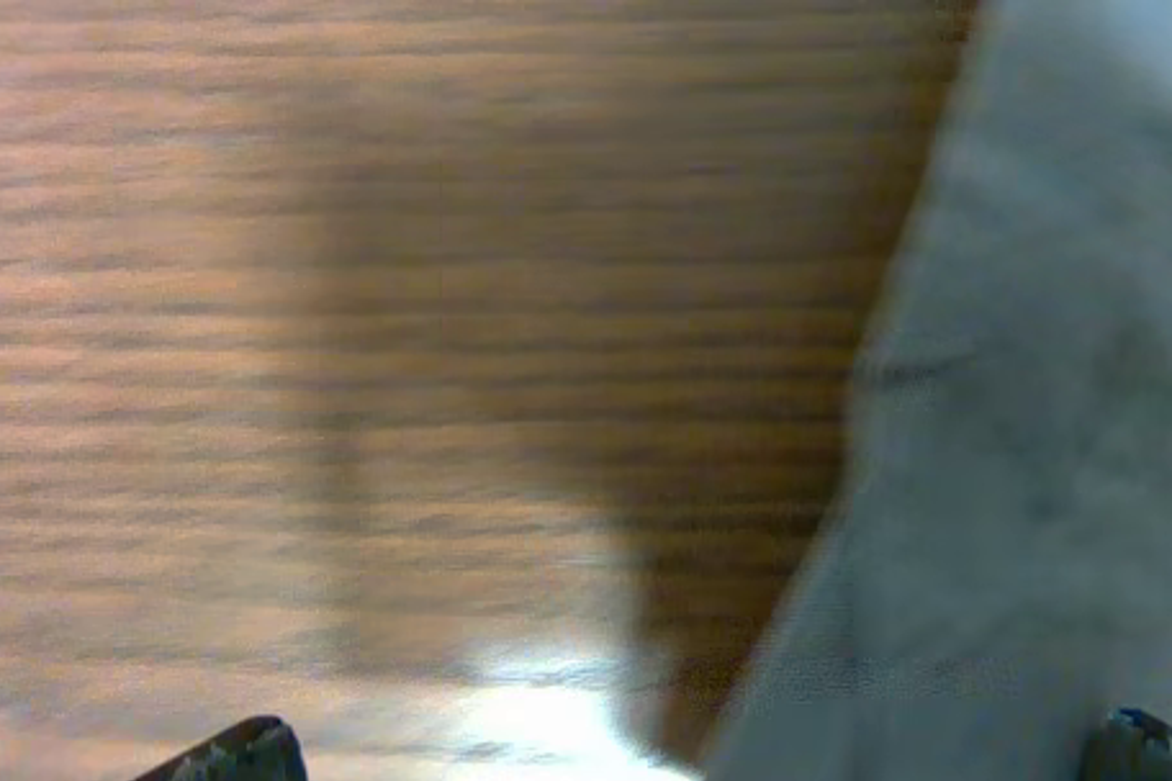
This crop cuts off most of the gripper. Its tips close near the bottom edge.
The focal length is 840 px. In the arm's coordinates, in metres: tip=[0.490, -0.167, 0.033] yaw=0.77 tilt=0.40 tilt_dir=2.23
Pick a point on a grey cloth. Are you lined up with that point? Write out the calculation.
Grey cloth: at (1170, 522)
Spot straight below the gripper: (679, 664)
Error right in the picture ≈ 0.075 m
Error up in the picture ≈ 0.023 m
Picture right, in the arm's axes = (cos(yaw), sin(yaw)) = (cos(0.77), sin(0.77)) = (0.718, 0.696)
Picture up, in the arm's axes = (-sin(yaw), cos(yaw)) = (-0.696, 0.718)
Move = error right × picture right + error up × picture up = 0.075 × (0.718, 0.696) + 0.023 × (-0.696, 0.718) = (0.038, 0.069) m
Target = tip + move = (0.490, -0.167) + (0.038, 0.069) = (0.528, -0.098) m
Distance to move = √(0.038² + 0.069²) = 0.079 m
Lined up (within 0.02 m)? 0.079 ≥ 0.02, so no
